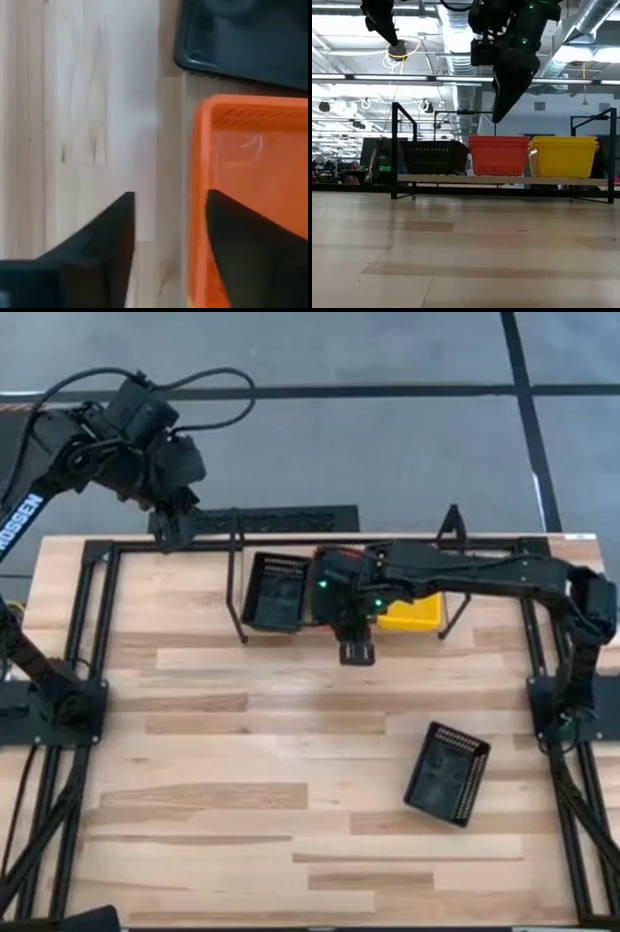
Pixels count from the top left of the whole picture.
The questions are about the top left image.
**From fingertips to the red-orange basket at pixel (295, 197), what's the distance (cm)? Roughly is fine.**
15 cm

